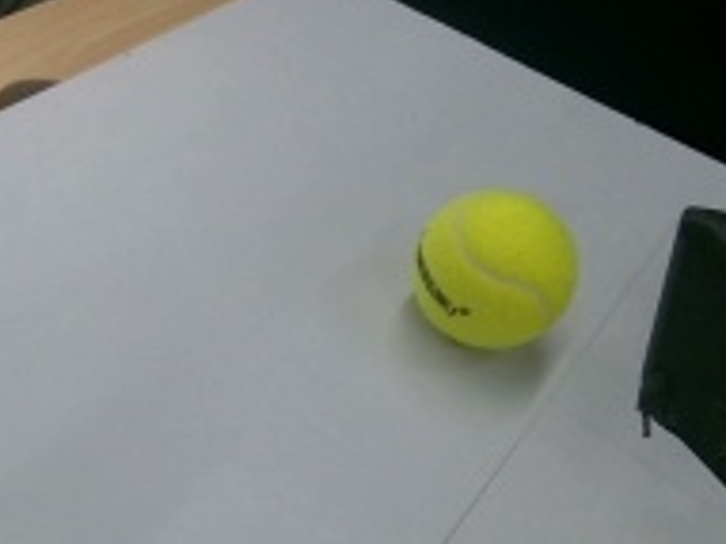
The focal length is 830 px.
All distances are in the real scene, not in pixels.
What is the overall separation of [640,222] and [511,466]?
197 mm

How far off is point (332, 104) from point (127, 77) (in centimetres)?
12.0

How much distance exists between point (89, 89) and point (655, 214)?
0.320 m

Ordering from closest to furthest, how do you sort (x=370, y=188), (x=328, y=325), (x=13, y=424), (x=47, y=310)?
(x=13, y=424), (x=47, y=310), (x=328, y=325), (x=370, y=188)

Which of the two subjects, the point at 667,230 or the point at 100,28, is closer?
the point at 667,230

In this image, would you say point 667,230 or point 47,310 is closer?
point 47,310

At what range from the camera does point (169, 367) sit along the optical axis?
324 millimetres

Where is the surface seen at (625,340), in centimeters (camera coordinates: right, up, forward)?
(11.9, -3.2, 40.5)

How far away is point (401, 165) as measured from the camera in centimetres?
46.5

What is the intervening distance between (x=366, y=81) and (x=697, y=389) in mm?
447

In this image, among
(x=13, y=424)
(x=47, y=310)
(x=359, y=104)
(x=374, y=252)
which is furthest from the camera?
(x=359, y=104)

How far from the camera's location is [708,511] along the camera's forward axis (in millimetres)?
344

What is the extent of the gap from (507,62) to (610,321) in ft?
0.762

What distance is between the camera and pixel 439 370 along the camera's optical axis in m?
0.362

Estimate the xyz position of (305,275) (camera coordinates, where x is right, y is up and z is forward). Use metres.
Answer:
(-0.027, -0.002, 0.382)

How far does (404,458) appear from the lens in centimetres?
32.3

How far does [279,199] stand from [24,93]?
17.7 cm

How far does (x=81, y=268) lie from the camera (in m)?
0.350

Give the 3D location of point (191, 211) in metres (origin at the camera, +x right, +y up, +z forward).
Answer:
(-0.084, 0.030, 0.395)

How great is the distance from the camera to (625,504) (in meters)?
0.336

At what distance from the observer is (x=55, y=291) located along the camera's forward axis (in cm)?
33.7

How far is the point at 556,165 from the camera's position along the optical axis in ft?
1.643

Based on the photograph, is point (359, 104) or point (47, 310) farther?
point (359, 104)
